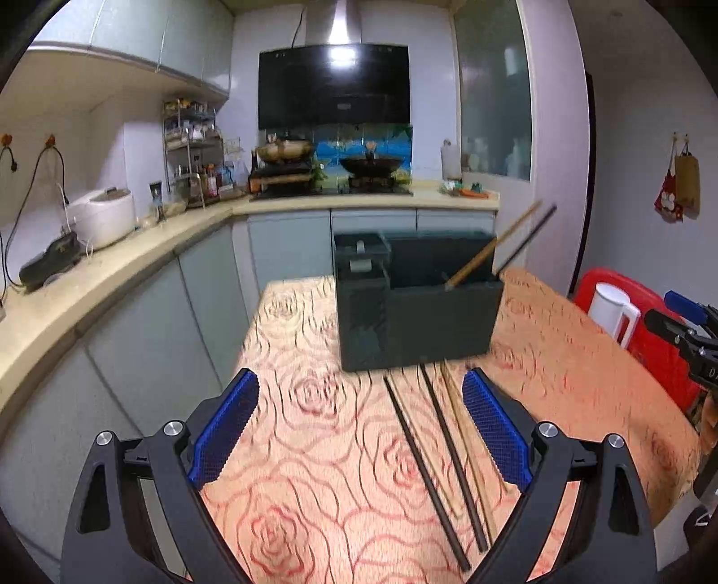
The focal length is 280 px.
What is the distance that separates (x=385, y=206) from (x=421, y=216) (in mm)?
158

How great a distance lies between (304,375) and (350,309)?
11.5 centimetres

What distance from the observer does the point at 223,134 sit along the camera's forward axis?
133.8cm

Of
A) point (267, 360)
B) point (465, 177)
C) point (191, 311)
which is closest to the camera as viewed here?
point (267, 360)

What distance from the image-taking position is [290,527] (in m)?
0.17

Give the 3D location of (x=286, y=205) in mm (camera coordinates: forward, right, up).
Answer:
(1076, -298, 382)

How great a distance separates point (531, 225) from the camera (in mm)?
875

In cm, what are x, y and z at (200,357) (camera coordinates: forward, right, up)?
(81.1, -53.2, -20.0)

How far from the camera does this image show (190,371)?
734 mm

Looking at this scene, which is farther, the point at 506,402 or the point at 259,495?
the point at 259,495

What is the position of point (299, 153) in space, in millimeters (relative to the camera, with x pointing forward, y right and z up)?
(1166, -278, 684)

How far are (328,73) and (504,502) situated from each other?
1728 mm

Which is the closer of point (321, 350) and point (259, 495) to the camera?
point (259, 495)

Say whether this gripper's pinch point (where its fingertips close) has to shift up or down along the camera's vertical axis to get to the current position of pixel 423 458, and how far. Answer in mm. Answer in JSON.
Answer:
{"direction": "down", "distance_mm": 120}

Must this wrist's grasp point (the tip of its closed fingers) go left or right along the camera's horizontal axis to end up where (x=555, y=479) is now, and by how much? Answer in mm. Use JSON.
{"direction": "right", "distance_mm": 51}

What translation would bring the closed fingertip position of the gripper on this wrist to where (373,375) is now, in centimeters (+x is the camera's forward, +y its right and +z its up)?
(21.0, 1.9, -6.3)

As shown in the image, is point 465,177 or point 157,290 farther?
point 465,177

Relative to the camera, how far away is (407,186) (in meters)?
1.45

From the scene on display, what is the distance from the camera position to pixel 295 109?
1.23 metres

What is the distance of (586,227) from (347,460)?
100.12 inches

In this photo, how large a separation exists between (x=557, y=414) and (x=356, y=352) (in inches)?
10.55

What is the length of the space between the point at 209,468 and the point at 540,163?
1.13m

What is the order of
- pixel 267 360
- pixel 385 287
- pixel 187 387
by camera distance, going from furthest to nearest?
pixel 187 387
pixel 267 360
pixel 385 287

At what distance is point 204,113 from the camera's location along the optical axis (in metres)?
1.10

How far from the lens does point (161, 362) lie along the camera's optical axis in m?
0.59

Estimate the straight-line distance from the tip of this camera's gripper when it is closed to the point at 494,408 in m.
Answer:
0.07

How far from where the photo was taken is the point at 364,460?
0.23m
